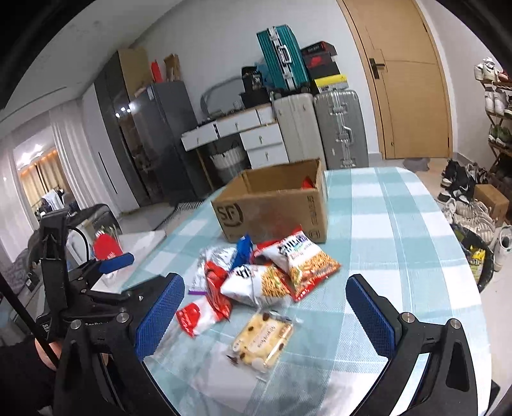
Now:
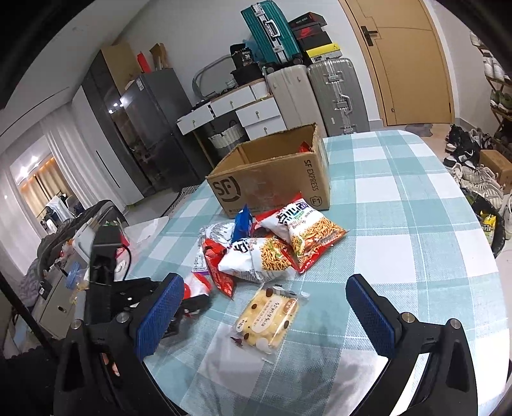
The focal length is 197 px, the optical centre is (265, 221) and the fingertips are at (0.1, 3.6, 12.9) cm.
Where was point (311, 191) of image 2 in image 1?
[310, 224]
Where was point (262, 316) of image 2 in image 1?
[259, 338]
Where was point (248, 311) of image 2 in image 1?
[245, 332]
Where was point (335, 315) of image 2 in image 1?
[326, 340]
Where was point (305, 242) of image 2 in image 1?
[302, 273]
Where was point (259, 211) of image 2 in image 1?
[259, 239]
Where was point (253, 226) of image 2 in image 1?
[254, 253]
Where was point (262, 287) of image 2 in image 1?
[259, 311]
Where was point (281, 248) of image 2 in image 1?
[280, 277]
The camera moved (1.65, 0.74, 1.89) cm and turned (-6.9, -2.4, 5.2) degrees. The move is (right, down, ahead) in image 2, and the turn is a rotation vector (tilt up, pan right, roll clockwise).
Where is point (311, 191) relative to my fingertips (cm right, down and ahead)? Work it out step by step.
Same point in image 1: (310, 224)
Lens distortion: small
Without the rotation = (310, 224) rotated by (6.9, 2.4, -5.2) degrees = (318, 196)
Parallax in x = 318 - 311 = 7 px, too small to triangulate
Depth ≈ 31.9 cm
Right of the camera ≈ 7.6 cm
Down from the camera ≈ -5.0 cm
Offset = (right, down, depth) - fingertips = (7.6, -5.0, 31.9) - (0.1, 3.6, 12.9) = (7.5, -8.6, 19.0) cm
Would closing now pinch that exact spot? no
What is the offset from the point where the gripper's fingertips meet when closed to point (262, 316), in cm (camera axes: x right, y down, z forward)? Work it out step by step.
Same point in image 1: (259, 338)
Lens distortion: significant, but it mostly cancels in the depth
Without the rotation = (259, 338) rotated by (6.9, 2.4, -5.2) degrees = (276, 308)
Parallax in x = 276 - 262 = 14 px
Pixels from centre = 276 - 265 = 11 px
Depth = (focal length × move right - pixels from centre × move ahead) / parallax = (197 × 1.65 - 11 × 1.89) / 14 = (325.05 - 20.79) / 14 = 304.26 / 14 = 21.7 cm
Right of the camera ≈ -0.3 cm
Down from the camera ≈ 11.4 cm
Offset = (right, down, depth) - fingertips = (-0.3, 11.4, 21.7) - (0.1, 3.6, 12.9) = (-0.4, 7.8, 8.8) cm
Would closing now pinch that exact spot? no
